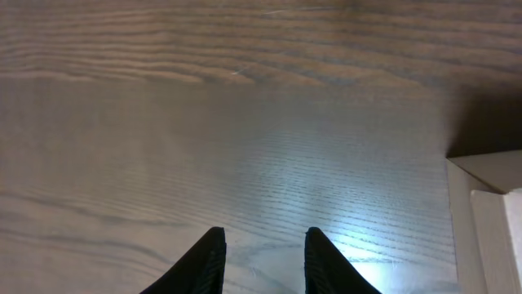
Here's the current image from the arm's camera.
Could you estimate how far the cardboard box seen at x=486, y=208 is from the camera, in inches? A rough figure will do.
7 inches
